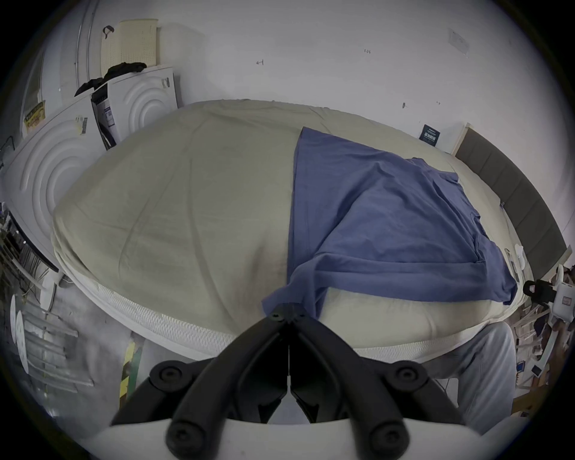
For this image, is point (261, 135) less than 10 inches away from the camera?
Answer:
Nope
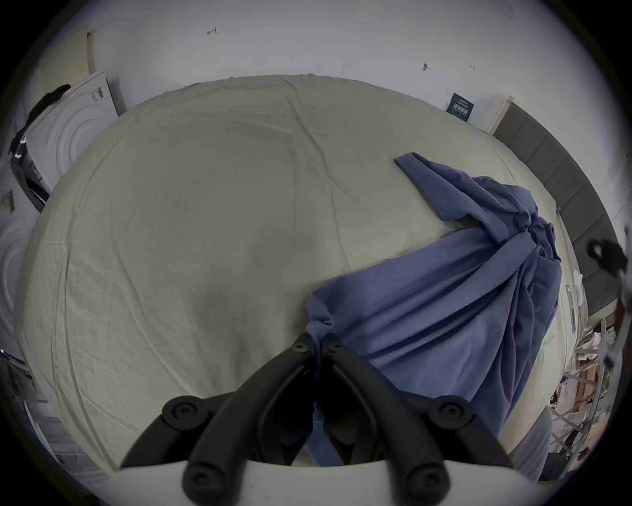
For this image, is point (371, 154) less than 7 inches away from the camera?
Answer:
Nope
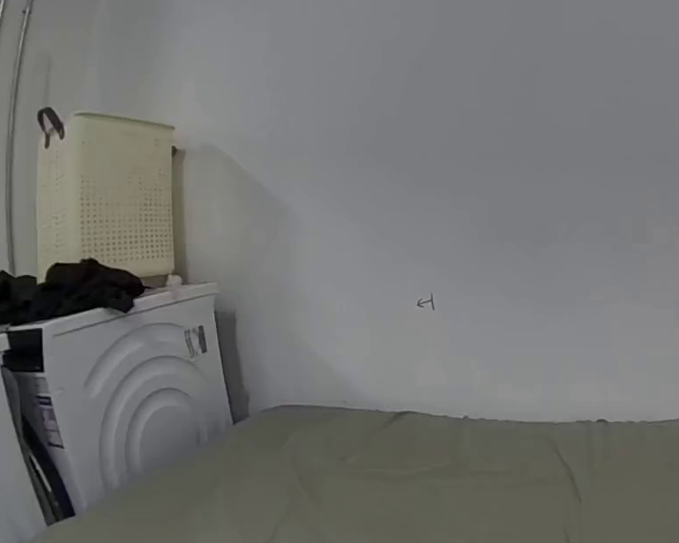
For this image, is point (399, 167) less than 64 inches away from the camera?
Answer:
Yep
